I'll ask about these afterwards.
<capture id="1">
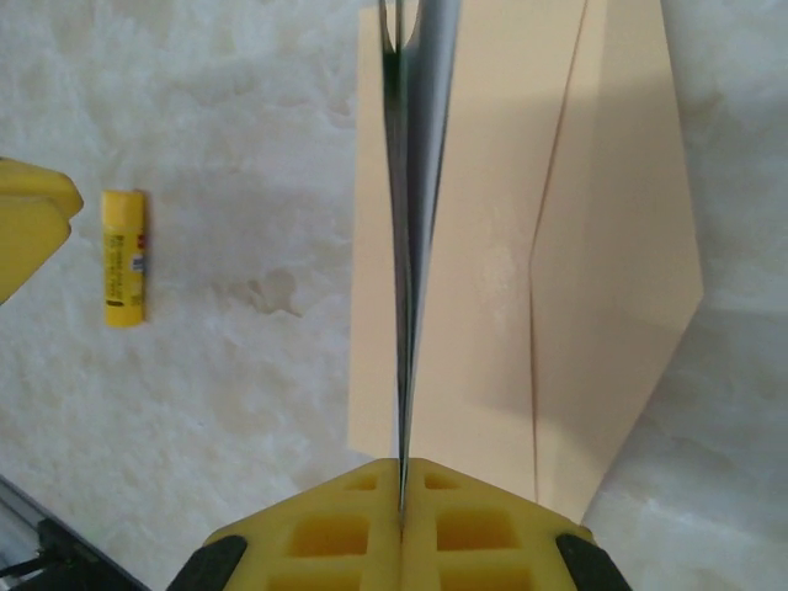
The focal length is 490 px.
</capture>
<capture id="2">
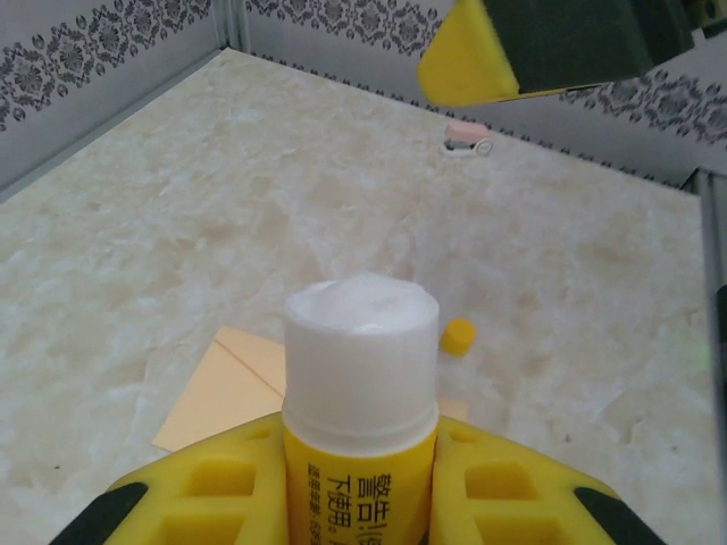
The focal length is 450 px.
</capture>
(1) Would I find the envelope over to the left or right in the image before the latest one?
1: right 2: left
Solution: 1
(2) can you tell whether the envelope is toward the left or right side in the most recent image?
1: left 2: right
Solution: 1
